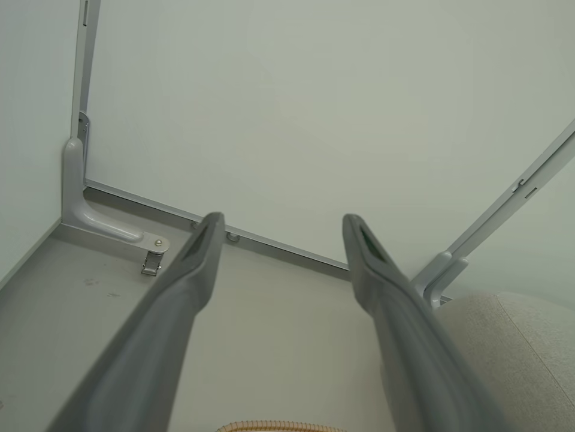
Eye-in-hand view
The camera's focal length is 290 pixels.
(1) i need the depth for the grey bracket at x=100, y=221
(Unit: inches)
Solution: 22.2 inches
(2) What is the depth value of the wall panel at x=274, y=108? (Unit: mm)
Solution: 579 millimeters
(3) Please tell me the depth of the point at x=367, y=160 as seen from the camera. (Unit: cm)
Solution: 66.4 centimeters
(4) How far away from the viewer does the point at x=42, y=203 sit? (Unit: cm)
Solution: 45.2 centimeters
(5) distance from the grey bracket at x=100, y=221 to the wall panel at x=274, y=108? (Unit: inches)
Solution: 16.4 inches
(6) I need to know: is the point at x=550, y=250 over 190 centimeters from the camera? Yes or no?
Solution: no
